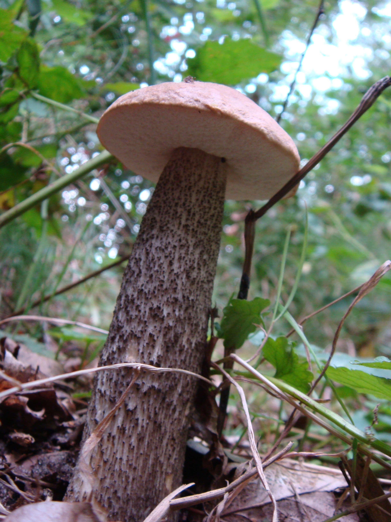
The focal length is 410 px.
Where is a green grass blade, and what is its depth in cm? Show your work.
Position in the image: (316, 360)
Opposite edges: (281, 305), (353, 424)
Apparent span = √((353 − 281)² + (424 − 305)²) = 139 px
Physical span ≈ 5.4 cm
Depth = focal length × physical span / apparent span = 410 × 5.4 / 139 = 15.9 cm
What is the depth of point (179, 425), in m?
0.167
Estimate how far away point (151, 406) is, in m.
0.160
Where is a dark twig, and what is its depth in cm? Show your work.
Position in the image: (241, 296)
Opposite edges: (219, 435), (253, 211)
Apparent span = √((253 − 219)² + (435 − 211)²) = 227 px
Physical span ≈ 10.2 cm
Depth = focal length × physical span / apparent span = 410 × 10.2 / 227 = 18.4 cm
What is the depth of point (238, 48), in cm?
20.7
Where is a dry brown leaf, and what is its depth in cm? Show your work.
Position in the image: (284, 483)
Opposite edges: (223, 513), (340, 471)
Apparent span = √((340 − 223)² + (513 − 471)²) = 124 px
Physical span ≈ 5.1 cm
Depth = focal length × physical span / apparent span = 410 × 5.1 / 124 = 16.9 cm
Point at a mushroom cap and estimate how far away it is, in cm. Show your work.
Position in the image: (201, 130)
Opposite edges: (105, 112), (298, 158)
Apparent span = √((298 − 105)² + (158 − 112)²) = 198 px
Physical span ≈ 8.3 cm
Depth = focal length × physical span / apparent span = 410 × 8.3 / 198 = 17.2 cm
